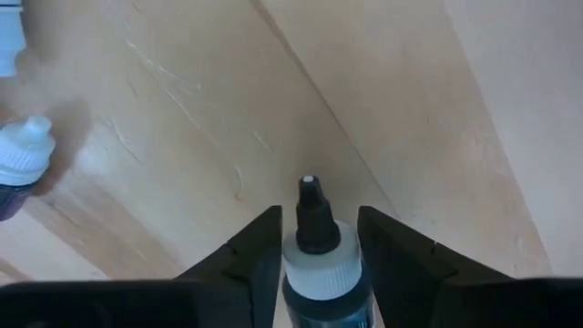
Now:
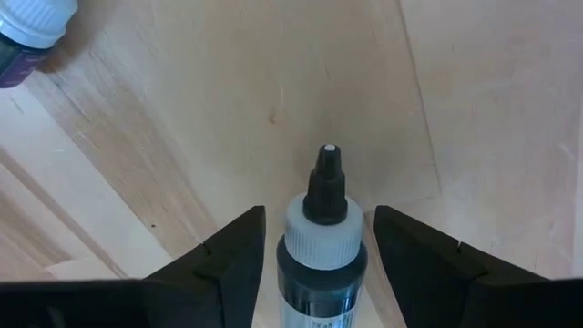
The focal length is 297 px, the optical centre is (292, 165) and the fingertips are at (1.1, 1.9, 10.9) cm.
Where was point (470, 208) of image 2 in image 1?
[437, 236]
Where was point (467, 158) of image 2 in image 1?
[418, 195]
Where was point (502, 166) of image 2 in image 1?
[451, 195]
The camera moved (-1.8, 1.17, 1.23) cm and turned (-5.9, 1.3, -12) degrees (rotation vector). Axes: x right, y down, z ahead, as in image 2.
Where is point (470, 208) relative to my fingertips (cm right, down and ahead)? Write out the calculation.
Match in image 1: (437, 236)
Lens distortion: small
With the camera's turn undone = (437, 236) rotated by (5.9, -1.3, 12) degrees = (411, 231)
Shift in x = 411 - 470 = -59 px
Pixels from centre = 411 - 292 = 119 px
Depth = (focal length · move right - pixels from centre · move ahead) / shift = (297 · (-1.8) - 119 · 1.23) / (-59) = (-534.6 - 146.37) / (-59) = -680.97 / (-59) = 11.5 cm
Right of the camera = (x - centre x) · depth / focal length = (470 - 292) · 11.5 / 297 = 6.9 cm
Down from the camera = (y - centre y) · depth / focal length = (208 - 165) · 11.5 / 297 = 1.7 cm
From the fingertips = (right, down, depth) - fingertips = (6.9, 1.7, 11.5) - (1.1, 1.9, 10.9) = (5.8, -0.2, 0.6) cm
If I closed now, would that point be between the fingertips? no
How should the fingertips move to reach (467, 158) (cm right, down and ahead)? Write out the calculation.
Match in image 1: (418, 195)
Lens distortion: small
With the camera's turn undone = (418, 195) rotated by (5.9, -1.3, 12) degrees = (403, 189)
Shift in x = 403 - 467 = -64 px
Pixels from centre = 403 - 292 = 111 px
Depth = (focal length · move right - pixels from centre · move ahead) / shift = (297 · (-1.8) - 111 · 1.23) / (-64) = (-534.6 - 136.53) / (-64) = -671.13 / (-64) = 10.5 cm
Right of the camera = (x - centre x) · depth / focal length = (467 - 292) · 10.5 / 297 = 6.2 cm
Down from the camera = (y - centre y) · depth / focal length = (158 - 165) · 10.5 / 297 = -0.2 cm
From the fingertips = (right, down, depth) - fingertips = (6.2, -0.2, 10.5) - (1.1, 1.9, 10.9) = (5.1, -2.1, -0.4) cm
If I closed now, would that point be between the fingertips? no
